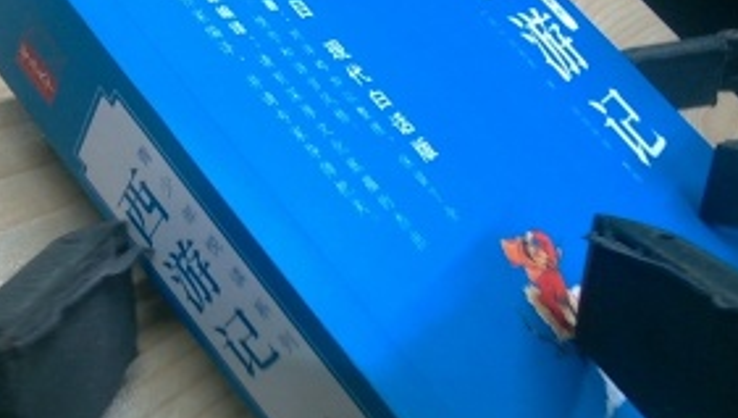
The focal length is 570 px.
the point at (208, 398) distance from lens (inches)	4.2
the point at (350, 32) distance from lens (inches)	4.7
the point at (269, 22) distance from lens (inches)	4.1
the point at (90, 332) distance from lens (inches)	2.7
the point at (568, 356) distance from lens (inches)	3.6
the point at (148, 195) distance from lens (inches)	3.2
